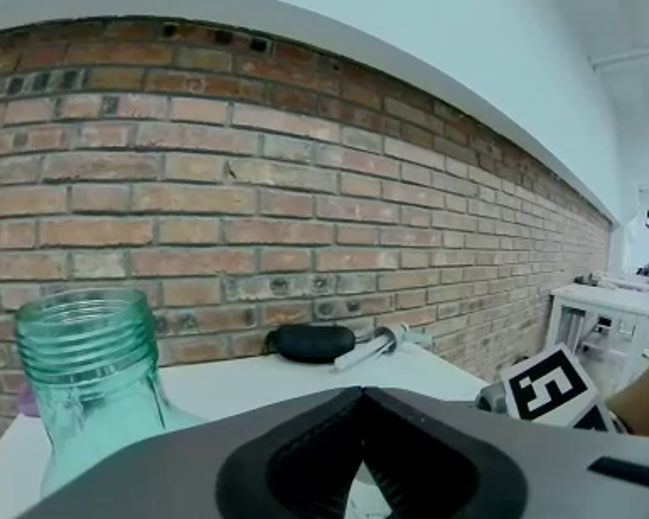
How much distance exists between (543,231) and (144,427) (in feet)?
5.223

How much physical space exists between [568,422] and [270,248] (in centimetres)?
51.9

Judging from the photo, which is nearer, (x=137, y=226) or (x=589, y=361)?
(x=137, y=226)

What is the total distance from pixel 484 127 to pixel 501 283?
2.096 ft

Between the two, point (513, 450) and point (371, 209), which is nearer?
point (513, 450)

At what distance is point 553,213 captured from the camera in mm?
1109

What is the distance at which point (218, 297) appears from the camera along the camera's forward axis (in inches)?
19.46

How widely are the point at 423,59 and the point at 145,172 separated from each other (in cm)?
62.0

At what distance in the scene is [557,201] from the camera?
3.678ft

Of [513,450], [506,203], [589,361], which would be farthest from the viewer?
[589,361]

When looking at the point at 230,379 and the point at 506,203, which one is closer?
the point at 230,379

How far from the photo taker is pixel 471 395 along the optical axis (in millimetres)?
371

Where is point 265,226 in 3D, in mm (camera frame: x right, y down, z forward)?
(-121, -67, 519)

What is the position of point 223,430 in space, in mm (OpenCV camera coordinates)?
(-33, 53, 69)

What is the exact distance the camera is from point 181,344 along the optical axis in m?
0.471

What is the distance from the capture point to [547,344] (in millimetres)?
1195

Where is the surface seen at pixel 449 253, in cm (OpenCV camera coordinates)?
(39.6, -2.0, 75.0)

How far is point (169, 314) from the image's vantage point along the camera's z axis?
0.459 metres

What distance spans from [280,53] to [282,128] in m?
0.185

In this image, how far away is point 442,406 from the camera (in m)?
0.079

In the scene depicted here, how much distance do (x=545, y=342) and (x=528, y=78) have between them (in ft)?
4.938

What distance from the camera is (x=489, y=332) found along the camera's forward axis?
2.990 ft

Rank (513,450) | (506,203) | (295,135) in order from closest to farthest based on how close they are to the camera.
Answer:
(513,450) → (295,135) → (506,203)
